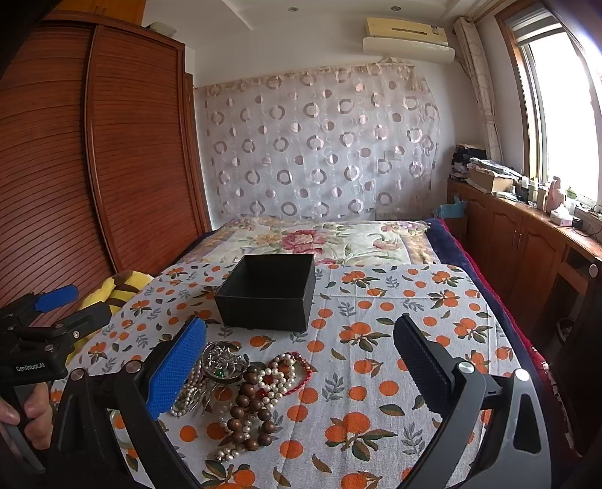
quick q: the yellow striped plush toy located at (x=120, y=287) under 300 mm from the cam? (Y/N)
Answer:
N
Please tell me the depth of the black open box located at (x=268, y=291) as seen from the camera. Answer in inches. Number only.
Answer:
15.2
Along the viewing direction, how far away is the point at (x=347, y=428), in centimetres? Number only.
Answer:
17.1
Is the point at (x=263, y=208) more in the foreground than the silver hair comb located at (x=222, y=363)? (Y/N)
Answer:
N
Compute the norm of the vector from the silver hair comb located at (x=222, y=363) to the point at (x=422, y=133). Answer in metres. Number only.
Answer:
2.259
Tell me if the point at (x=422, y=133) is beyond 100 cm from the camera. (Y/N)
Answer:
Y
